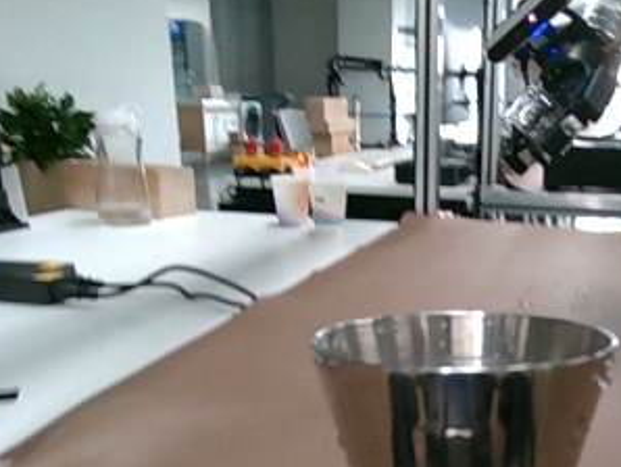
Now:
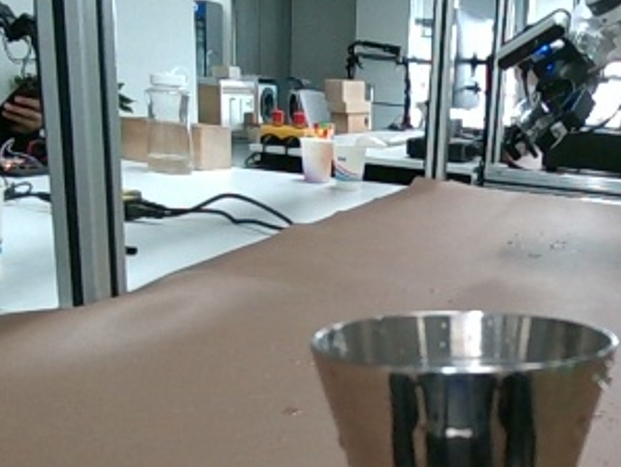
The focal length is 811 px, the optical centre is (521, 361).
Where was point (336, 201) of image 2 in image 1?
[314, 253]
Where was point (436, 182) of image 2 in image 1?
[428, 217]
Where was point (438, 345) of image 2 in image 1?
moved
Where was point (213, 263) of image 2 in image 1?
[144, 376]
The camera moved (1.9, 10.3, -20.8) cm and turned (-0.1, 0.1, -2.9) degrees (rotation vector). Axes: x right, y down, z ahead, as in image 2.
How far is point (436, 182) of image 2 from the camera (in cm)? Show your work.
Same point in image 1: (428, 217)
Lens distortion: small
With the camera's turn undone = (428, 217) rotated by (0.1, -0.1, 2.9) degrees = (434, 211)
Disparity in y = 211 − 182 = 29 px
Pixels from centre = 211 − 361 = -150 px
Depth = (focal length × move down − pixels from centre × move ahead) / disparity = (811 × 10.3 − (-150) × (-20.8)) / 29 = (8353.3 − 3120) / 29 = 5233.3 / 29 = 180.5 cm
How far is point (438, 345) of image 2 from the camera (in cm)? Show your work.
Same point in image 1: it moved, so can't triangulate
Depth by eye ≈ 13.7 cm
